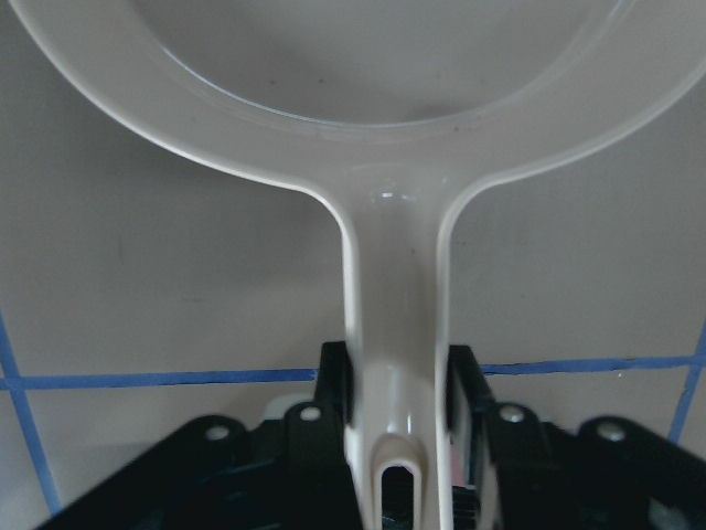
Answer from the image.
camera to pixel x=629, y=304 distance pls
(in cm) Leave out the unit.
33.5

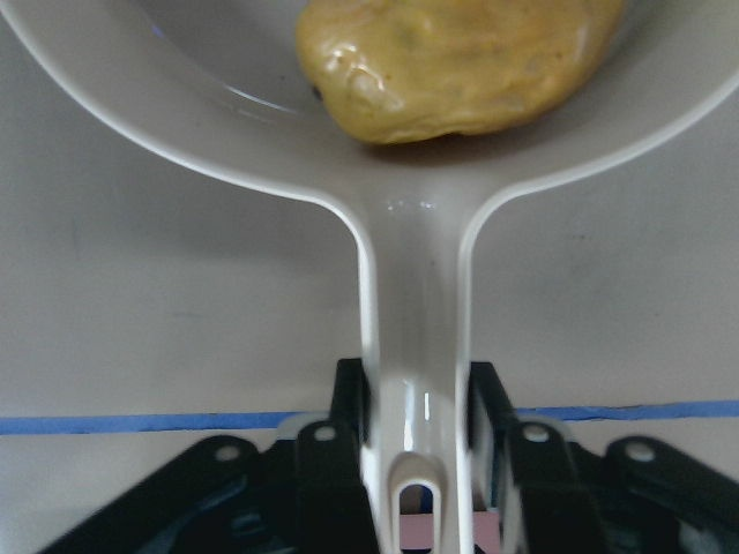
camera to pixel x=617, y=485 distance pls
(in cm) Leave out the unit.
9.9

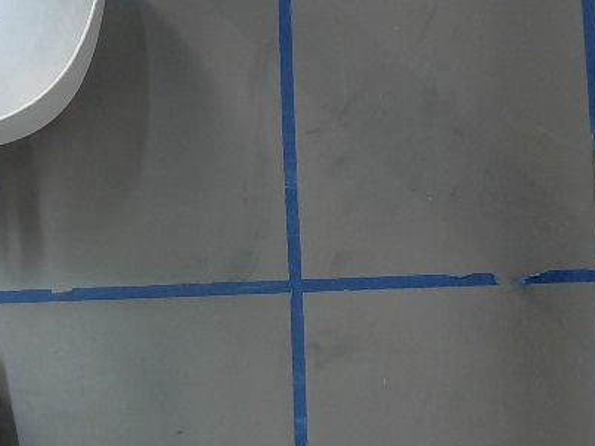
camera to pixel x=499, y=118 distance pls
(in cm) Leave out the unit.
54.2

